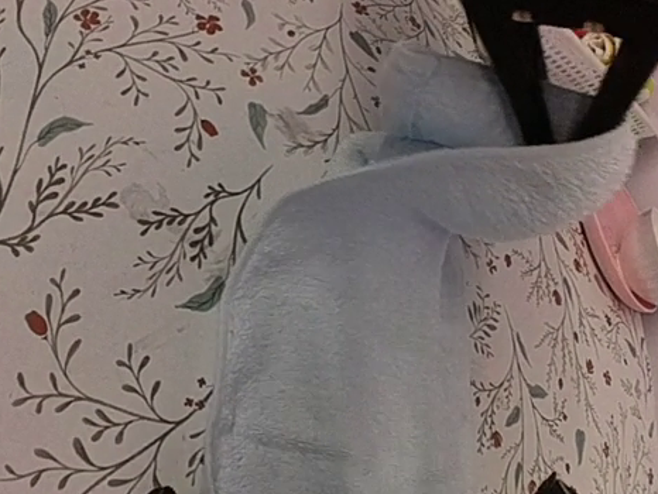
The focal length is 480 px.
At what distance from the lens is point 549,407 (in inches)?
12.85

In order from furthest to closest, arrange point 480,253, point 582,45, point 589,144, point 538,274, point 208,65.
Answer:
point 582,45
point 538,274
point 480,253
point 208,65
point 589,144

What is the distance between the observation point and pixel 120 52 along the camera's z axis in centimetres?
22.8

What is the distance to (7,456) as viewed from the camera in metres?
0.14

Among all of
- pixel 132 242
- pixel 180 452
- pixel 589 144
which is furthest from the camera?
pixel 132 242

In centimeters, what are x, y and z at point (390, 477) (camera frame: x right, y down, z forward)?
(3.0, 11.5, 21.9)

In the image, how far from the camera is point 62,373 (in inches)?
6.31

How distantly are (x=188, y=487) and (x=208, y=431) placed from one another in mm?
25

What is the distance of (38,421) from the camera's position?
0.485 feet

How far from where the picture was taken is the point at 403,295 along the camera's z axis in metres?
0.26

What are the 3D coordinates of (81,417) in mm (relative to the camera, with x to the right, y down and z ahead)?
(-94, 63, 158)

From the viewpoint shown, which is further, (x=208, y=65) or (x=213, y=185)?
(x=208, y=65)

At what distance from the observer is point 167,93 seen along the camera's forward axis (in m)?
0.24

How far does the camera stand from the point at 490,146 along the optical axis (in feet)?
0.52

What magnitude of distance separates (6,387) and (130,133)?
0.423ft

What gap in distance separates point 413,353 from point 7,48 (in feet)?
0.88

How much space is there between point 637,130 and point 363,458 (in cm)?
57.3

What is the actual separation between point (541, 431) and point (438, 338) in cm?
12.7

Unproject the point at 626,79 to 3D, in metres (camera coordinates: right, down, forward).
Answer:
(0.081, -0.047, 0.109)

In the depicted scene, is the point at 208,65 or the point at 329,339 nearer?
the point at 329,339

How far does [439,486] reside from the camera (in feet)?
0.77

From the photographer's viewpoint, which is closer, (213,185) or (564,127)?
(564,127)

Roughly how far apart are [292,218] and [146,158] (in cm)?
7.7
